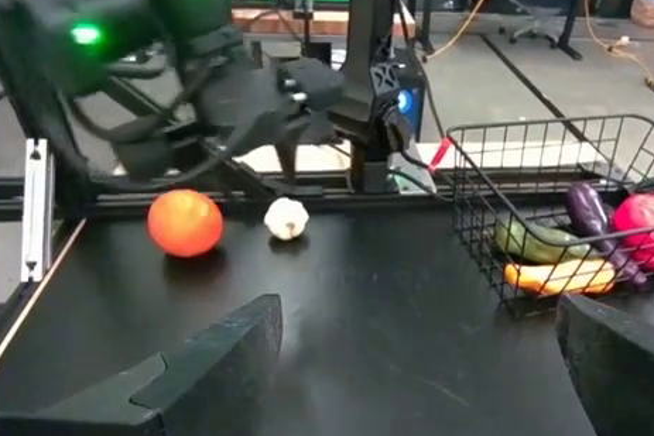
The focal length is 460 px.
The vector from the orange tomato at <184, 213> to the eggplant at <585, 209> has a length of 46.0cm.
The orange tomato at <184, 213> has a width of 7.2cm.
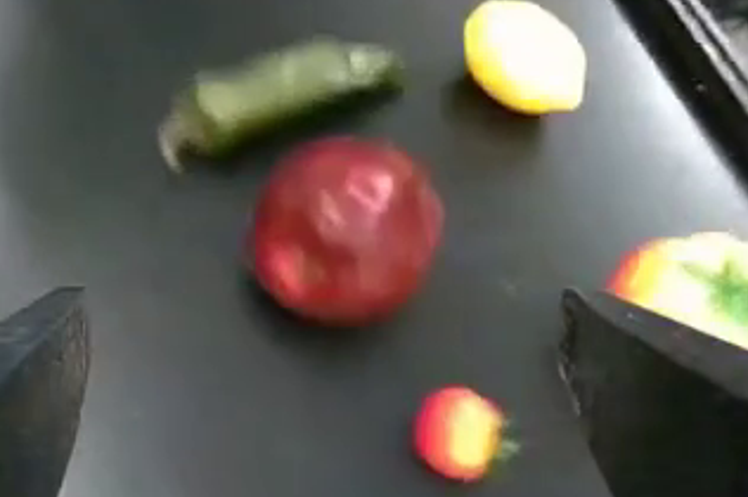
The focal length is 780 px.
The vector from the lemon at <524, 50> to the small red tomato at <460, 424> has a length of 19.3cm.
The small red tomato at <460, 424> has a width of 3.6cm.
